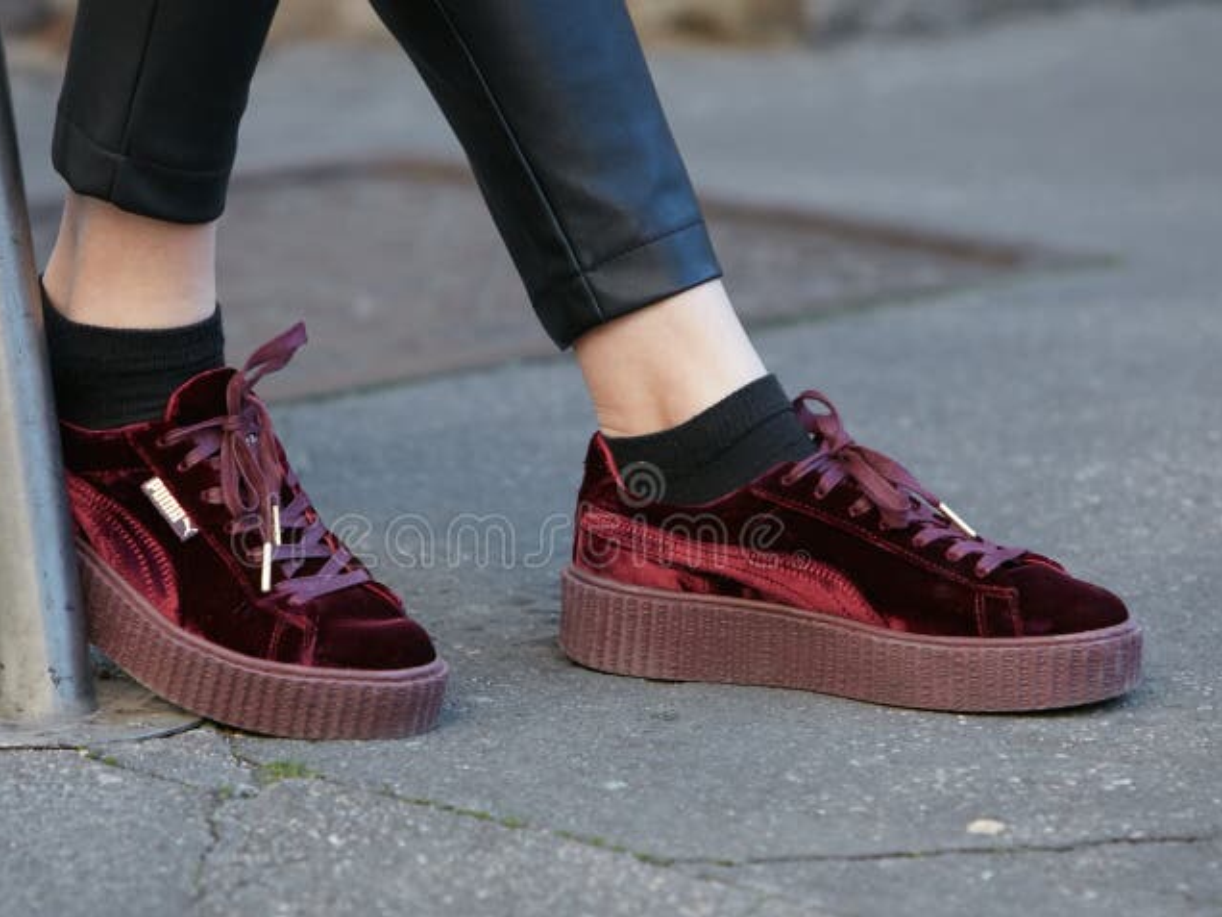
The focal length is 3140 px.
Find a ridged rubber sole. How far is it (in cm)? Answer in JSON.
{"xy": [836, 654], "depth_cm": 147.8}
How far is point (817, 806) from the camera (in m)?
1.355
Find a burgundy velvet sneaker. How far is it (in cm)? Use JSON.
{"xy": [830, 589], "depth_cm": 148.2}
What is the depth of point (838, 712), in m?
1.467
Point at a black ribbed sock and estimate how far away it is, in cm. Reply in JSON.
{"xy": [713, 446], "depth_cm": 148.4}
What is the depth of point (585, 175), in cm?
143.8
